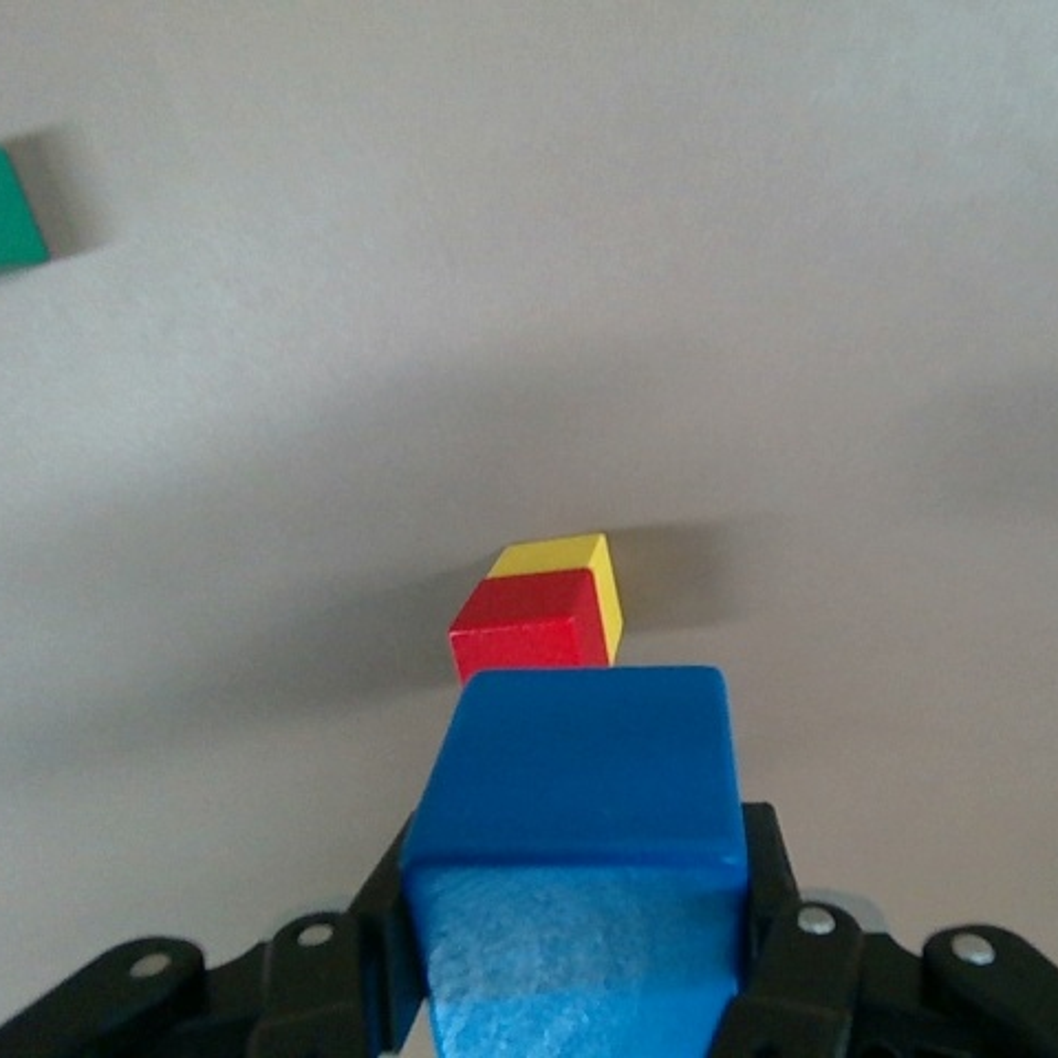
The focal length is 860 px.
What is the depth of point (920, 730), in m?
0.423
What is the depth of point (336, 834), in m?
0.480
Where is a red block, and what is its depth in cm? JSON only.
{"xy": [532, 618], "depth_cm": 31.7}
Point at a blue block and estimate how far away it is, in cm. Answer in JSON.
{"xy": [576, 865], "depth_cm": 11.8}
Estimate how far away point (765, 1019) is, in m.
0.089
